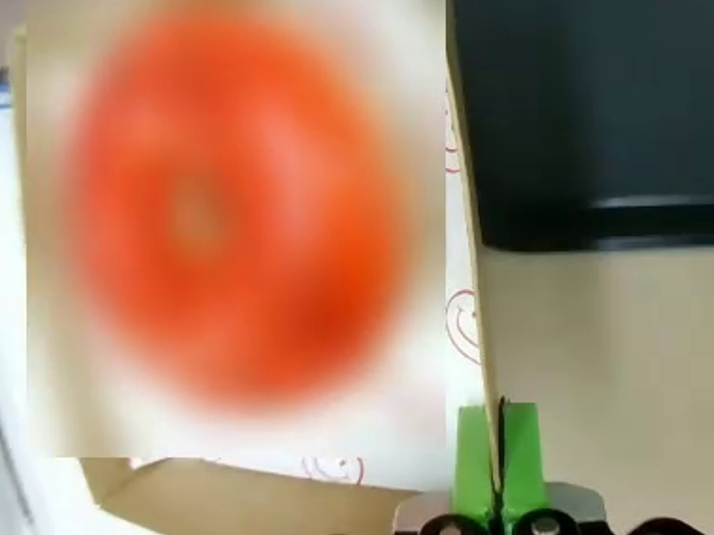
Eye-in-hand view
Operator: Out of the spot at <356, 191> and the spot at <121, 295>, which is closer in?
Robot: the spot at <356, 191>
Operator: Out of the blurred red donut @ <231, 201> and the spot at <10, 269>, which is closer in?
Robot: the blurred red donut @ <231, 201>
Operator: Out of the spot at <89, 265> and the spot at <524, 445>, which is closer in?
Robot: the spot at <524, 445>
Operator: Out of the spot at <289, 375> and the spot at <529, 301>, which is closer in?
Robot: the spot at <289, 375>
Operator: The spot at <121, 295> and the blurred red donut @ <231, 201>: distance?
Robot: approximately 4.0 cm
